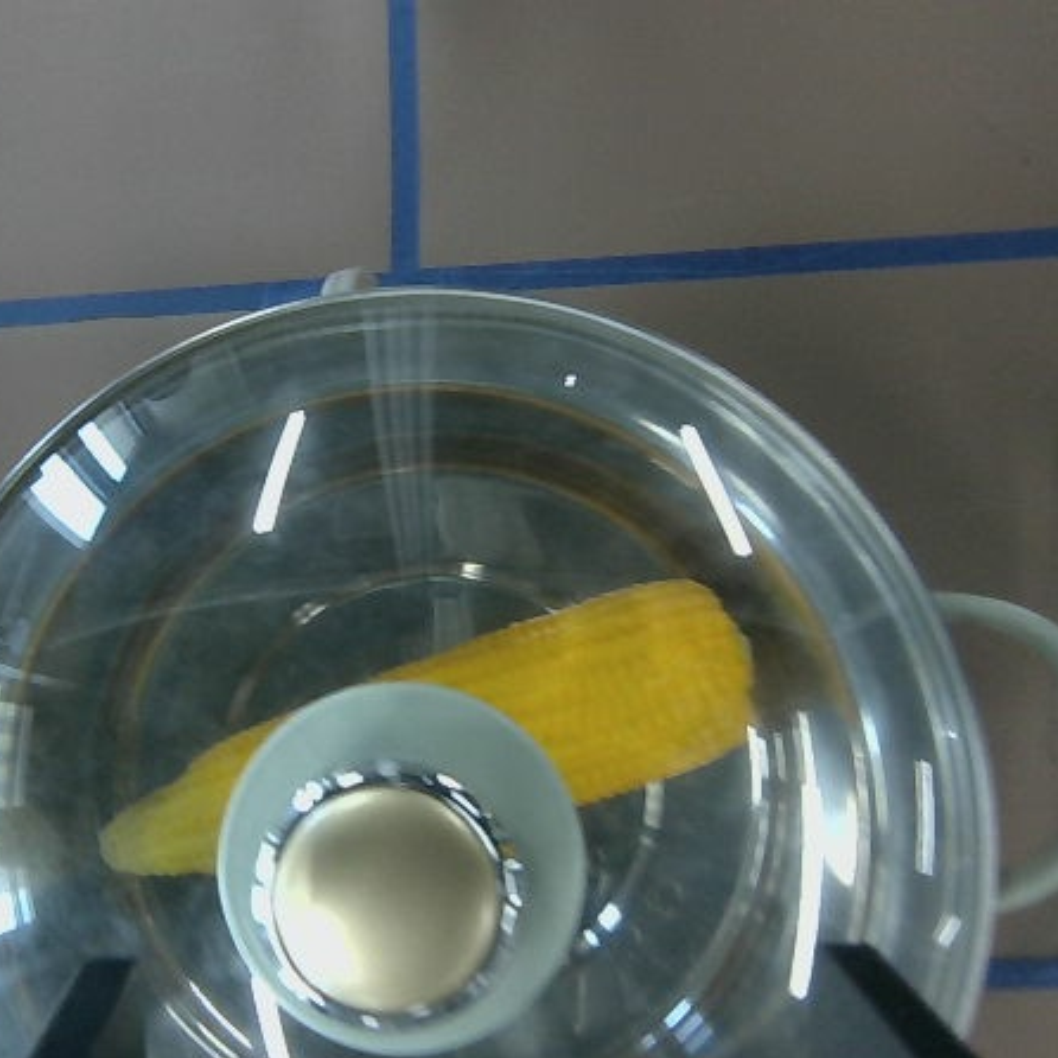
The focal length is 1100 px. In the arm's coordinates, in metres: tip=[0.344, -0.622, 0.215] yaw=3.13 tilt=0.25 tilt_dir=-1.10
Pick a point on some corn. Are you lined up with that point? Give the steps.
Corn: at (627, 682)
Where the gripper would land: (474, 958)
Error right in the picture ≈ 0.034 m
Error up in the picture ≈ 0.044 m
Picture right, in the arm's axes = (cos(yaw), sin(yaw)) = (cos(3.13), sin(3.13)) = (-1.000, 0.012)
Picture up, in the arm's axes = (-sin(yaw), cos(yaw)) = (-0.012, -1.000)
Move = error right × picture right + error up × picture up = 0.034 × (-1.000, 0.012) + 0.044 × (-0.012, -1.000) = (-0.035, -0.044) m
Goal = tip + move = (0.344, -0.622) + (-0.035, -0.044) = (0.309, -0.666) m
Distance to move = √((-0.035)² + (-0.044)²) = 0.056 m
Lined up (within 0.02 m)? 0.056 ≥ 0.02, so no
